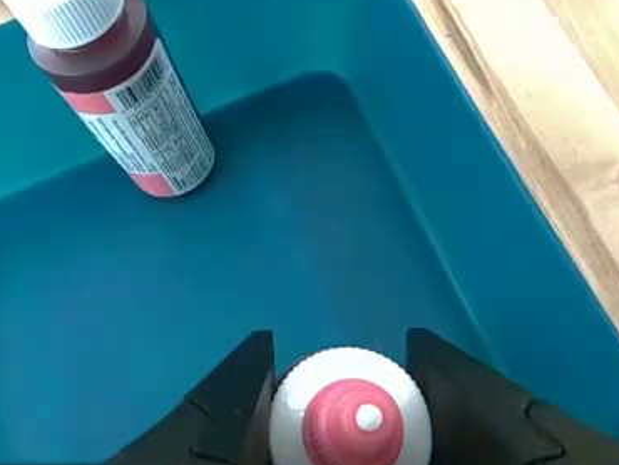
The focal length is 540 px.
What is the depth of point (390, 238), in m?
0.187
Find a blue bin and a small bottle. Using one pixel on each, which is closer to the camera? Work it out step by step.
Blue bin: at (2, 303), depth ≈ 19.7 cm
Small bottle: at (81, 14), depth ≈ 13.1 cm
Compare the depths: 13.1 < 19.7
Closer to the camera: small bottle
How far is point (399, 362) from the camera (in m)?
0.175
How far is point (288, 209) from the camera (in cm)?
19.6
